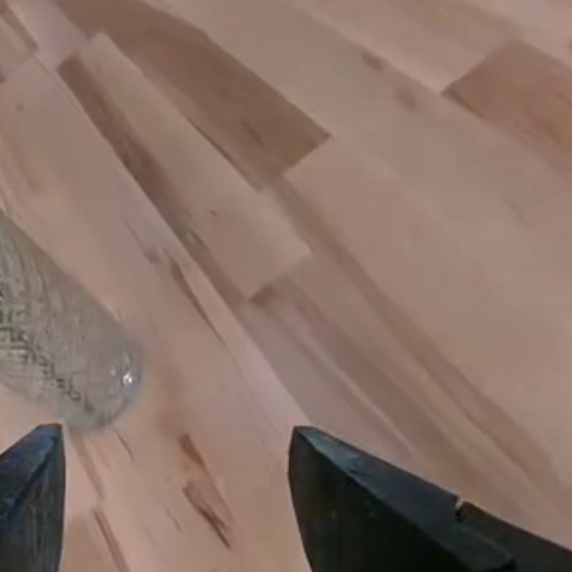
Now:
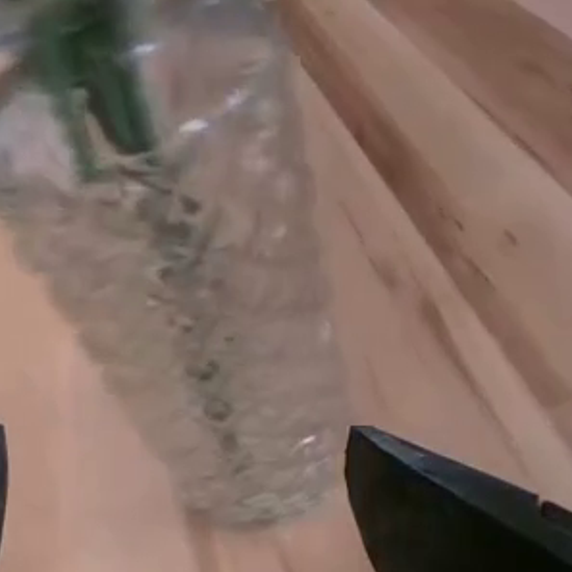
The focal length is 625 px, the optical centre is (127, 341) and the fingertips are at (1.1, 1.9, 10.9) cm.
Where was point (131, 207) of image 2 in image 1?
out of view
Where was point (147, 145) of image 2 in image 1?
out of view
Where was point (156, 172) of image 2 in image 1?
out of view
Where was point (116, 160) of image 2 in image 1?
out of view
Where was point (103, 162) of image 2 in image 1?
out of view
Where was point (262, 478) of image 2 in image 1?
[89, 397]
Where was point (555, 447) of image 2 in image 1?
[239, 332]
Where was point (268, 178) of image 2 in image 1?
[18, 262]
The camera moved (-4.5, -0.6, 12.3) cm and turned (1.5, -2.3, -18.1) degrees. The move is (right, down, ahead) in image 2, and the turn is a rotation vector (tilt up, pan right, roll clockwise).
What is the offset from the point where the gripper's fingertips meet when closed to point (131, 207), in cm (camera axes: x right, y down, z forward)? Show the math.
Match in image 1: out of view, so can't triangulate
Depth by eye ≈ 9.5 cm
Right of the camera = (x − centre x) × depth ÷ focal length = (131 − 127) × 9.5 ÷ 625 = 0.1 cm
Down from the camera = (y − centre y) × depth ÷ focal length = (207 − 341) × 9.5 ÷ 625 = -2.0 cm
Offset = (right, down, depth) − fingertips = (0.1, -2.0, 9.5) − (1.1, 1.9, 10.9) = (-1.0, -3.9, -1.4) cm
Would the fingertips close on that exact spot? no
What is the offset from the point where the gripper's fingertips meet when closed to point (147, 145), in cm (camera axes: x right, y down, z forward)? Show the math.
Match in image 1: out of view, so can't triangulate
Depth by eye ≈ 9.0 cm
Right of the camera = (x − centre x) × depth ÷ focal length = (147 − 127) × 9.0 ÷ 625 = 0.3 cm
Down from the camera = (y − centre y) × depth ÷ focal length = (145 − 341) × 9.0 ÷ 625 = -2.8 cm
Offset = (right, down, depth) − fingertips = (0.3, -2.8, 9.0) − (1.1, 1.9, 10.9) = (-0.8, -4.7, -1.9) cm
Would the fingertips close on that exact spot? no
